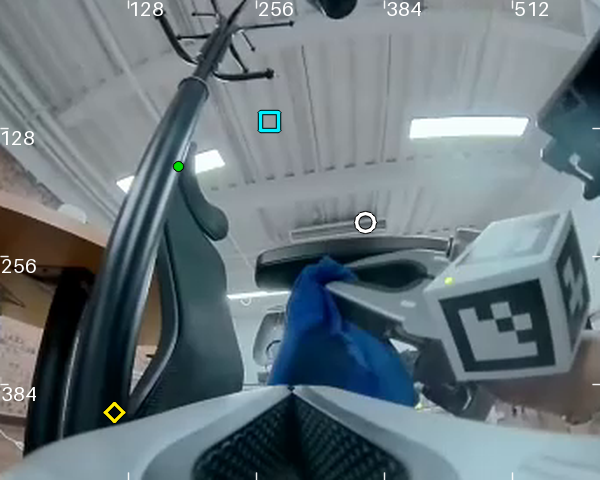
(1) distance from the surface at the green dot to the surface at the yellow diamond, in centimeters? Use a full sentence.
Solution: The Euclidean distance from the surface at the green dot to the surface at the yellow diamond measures 27 centimeters.
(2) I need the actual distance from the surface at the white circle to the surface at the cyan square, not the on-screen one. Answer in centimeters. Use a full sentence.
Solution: A string stretched from the surface at the white circle to the surface at the cyan square would measure 200 centimeters.
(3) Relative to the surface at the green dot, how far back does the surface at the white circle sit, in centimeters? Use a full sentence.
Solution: The range offset of the surface at the white circle beyond the surface at the green dot is 347 centimeters.
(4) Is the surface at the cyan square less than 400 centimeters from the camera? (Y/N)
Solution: Y
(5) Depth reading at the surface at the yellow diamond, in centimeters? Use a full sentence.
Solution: From the viewpoint of this photo, the surface at the yellow diamond is 14 centimeters away.
